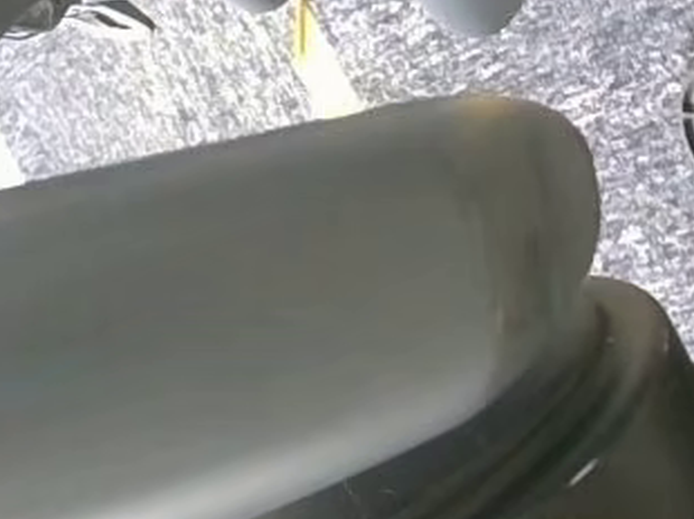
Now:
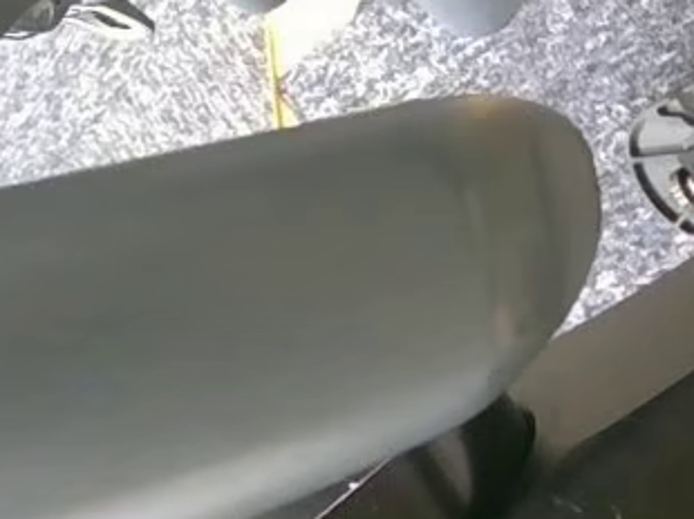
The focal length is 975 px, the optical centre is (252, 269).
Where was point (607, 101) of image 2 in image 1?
[664, 49]
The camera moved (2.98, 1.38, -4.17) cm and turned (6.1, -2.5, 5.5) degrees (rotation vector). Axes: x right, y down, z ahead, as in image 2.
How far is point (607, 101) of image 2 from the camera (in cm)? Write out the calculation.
Same point in image 1: (664, 49)
Lens distortion: small
Corrected for the turn = (664, 49) rotated by (-6.1, 2.5, -5.5) degrees = (688, 113)
Shift in x = 688 − 607 = 81 px
Pixels from centre = 688 − 252 = 436 px
Depth = (focal length × move right − pixels from centre × move ahead) / shift = (975 × 2.98 − 436 × (-4.17)) / 81 = (2905.5 − (-1818.12)) / 81 = 4723.62 / 81 = 58.3 cm
